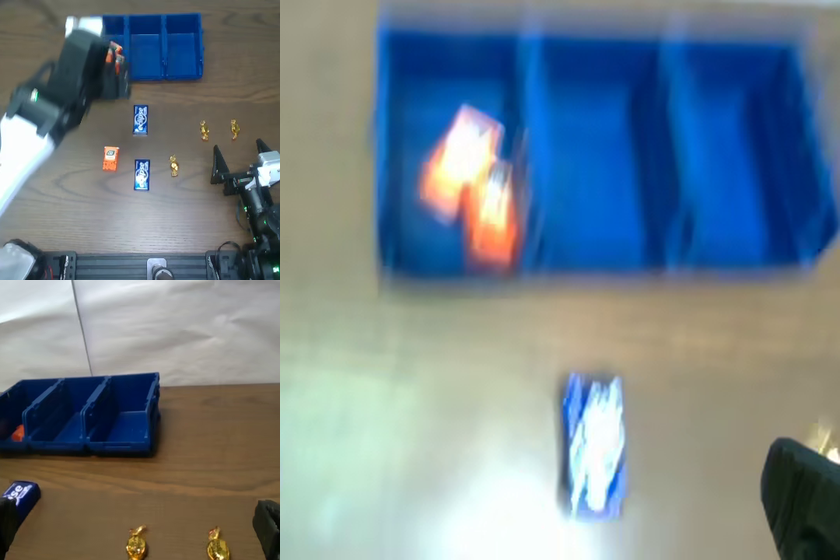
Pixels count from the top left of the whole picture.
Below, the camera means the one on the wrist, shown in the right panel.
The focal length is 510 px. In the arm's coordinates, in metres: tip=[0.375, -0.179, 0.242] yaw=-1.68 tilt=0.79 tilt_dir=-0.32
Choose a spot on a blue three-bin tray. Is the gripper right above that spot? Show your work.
Blue three-bin tray: at (596, 156)
Spot straight below the gripper: (451, 445)
Offset right in the image ≈ 0.099 m
Offset up in the image ≈ 0.221 m
Image right, in the arm's axes = (cos(yaw), sin(yaw)) = (cos(-1.68), sin(-1.68)) = (-0.109, -0.994)
Image up, in the arm's axes = (-sin(yaw), cos(yaw)) = (0.994, -0.109)
Move = offset right * image right + offset up * image up = 0.099 * (-0.109, -0.994) + 0.221 * (0.994, -0.109) = (0.209, -0.122) m
New position = tip + move = (0.375, -0.179) + (0.209, -0.122) = (0.584, -0.301) m
Length of the move = sqrt(0.209^2 + (-0.122)^2) = 0.242 m
Lined up (within 0.02 m)? 0.242 >= 0.02, so no
